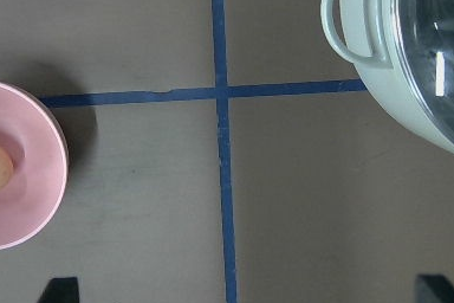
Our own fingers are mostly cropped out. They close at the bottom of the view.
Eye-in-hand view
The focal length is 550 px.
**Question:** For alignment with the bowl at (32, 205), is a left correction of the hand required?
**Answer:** Yes.

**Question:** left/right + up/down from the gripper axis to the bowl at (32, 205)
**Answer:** 15.1 centimeters to the left, 6.5 centimeters down.

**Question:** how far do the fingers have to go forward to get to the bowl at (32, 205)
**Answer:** 28.4 centimeters.

